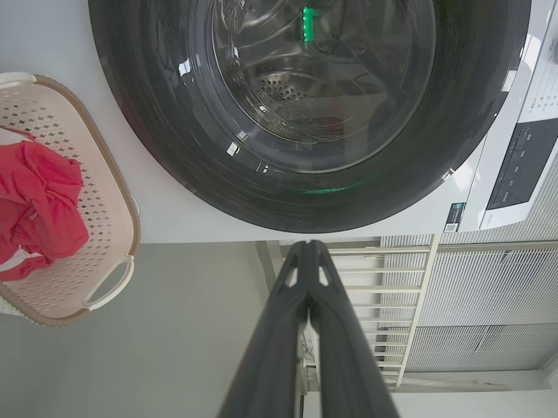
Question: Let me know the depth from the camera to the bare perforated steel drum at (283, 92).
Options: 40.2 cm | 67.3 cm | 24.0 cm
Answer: 40.2 cm

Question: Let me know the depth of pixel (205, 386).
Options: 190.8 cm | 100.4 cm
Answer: 100.4 cm

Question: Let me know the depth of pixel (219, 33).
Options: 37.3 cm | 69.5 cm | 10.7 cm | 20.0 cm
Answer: 37.3 cm

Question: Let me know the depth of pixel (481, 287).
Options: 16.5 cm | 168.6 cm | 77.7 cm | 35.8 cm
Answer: 168.6 cm

